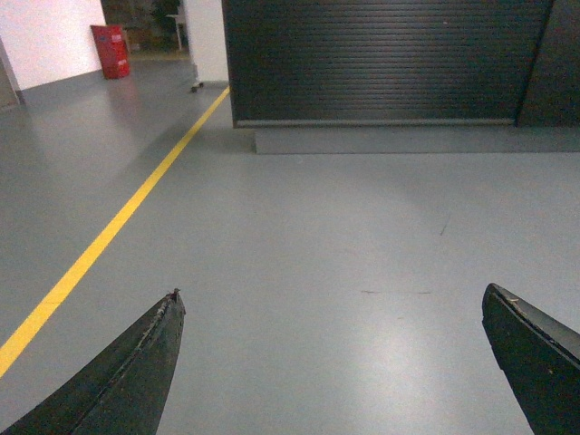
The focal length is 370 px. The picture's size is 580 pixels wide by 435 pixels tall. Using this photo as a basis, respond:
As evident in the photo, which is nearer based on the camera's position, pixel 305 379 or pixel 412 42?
pixel 305 379

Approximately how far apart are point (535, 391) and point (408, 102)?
1675mm

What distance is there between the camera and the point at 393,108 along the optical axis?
1606 mm

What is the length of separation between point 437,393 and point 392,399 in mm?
88

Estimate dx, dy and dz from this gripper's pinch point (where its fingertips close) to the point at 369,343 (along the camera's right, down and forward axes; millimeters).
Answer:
(147, 241, 706)

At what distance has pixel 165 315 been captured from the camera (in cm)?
8.8

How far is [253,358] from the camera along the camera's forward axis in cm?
77.7

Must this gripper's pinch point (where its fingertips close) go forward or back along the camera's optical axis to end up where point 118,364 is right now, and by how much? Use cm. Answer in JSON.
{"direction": "back", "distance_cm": 2.7}

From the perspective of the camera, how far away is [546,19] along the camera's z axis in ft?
4.702

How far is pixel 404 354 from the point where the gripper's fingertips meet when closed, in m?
0.755

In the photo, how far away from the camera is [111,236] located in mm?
1226

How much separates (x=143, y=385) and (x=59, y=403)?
0.017 metres

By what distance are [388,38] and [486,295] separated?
63.35 inches

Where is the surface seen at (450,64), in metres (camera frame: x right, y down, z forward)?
(0.637, -0.674, 1.521)

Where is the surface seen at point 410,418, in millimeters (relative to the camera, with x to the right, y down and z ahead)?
(204, 352, 659)

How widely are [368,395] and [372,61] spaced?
131.1 centimetres

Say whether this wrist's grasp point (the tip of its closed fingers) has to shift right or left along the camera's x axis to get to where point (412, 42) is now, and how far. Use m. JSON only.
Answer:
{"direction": "right", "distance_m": 0.455}

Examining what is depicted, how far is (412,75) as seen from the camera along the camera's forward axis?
5.058 feet

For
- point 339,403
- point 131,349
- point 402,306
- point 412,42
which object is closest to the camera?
point 131,349

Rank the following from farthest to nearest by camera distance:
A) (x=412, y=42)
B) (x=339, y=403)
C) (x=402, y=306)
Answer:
(x=412, y=42)
(x=402, y=306)
(x=339, y=403)

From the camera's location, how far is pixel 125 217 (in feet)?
4.408

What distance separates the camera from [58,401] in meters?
0.065

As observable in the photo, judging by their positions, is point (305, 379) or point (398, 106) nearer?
point (305, 379)

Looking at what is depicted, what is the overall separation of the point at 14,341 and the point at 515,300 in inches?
41.33

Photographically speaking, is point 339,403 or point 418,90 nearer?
point 339,403

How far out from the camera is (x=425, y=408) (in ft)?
2.212

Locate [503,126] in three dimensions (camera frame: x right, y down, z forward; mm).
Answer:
(926, -448, 1643)
